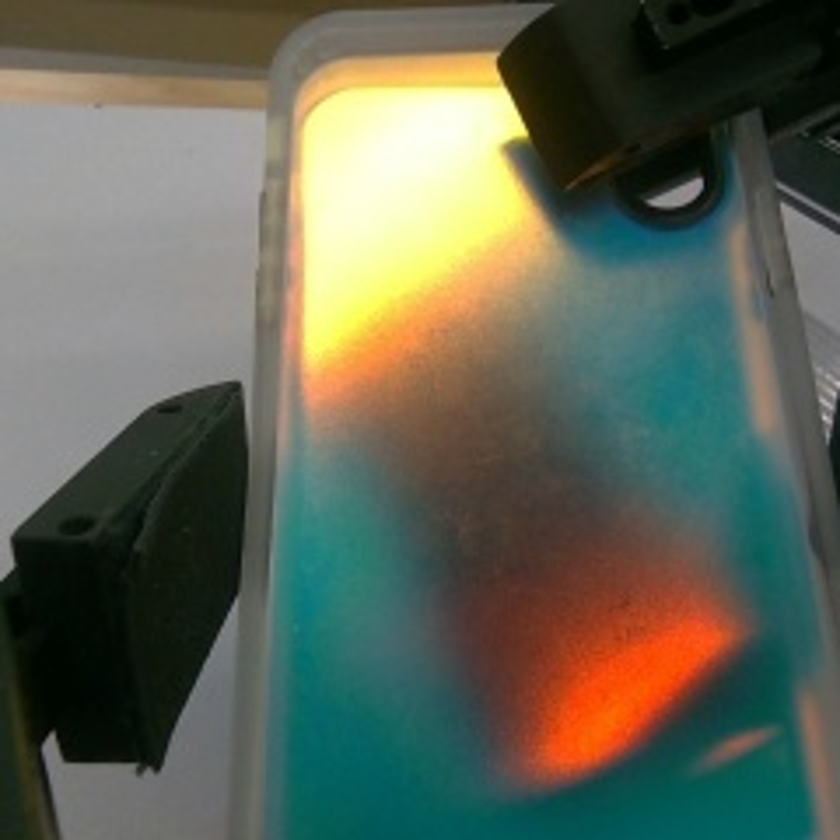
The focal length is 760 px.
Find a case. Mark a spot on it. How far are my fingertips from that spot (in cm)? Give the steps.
Where the fingertips would meet: pixel (526, 433), depth ≈ 11.2 cm
Case: pixel (554, 645), depth ≈ 8.1 cm
Forward = object depth - fingertip depth = 8.1 - 11.2 = -3.1 cm
Right of the fingertips ≈ 0.0 cm
Down from the fingertips ≈ 2.2 cm
Straight-line distance = √(forward² + right² + down²) = √((-3.1)² + 0.0² + 2.2²) = 3.8 cm
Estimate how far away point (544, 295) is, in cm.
9.4
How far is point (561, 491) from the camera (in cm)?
8.6
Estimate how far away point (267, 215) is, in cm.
9.9
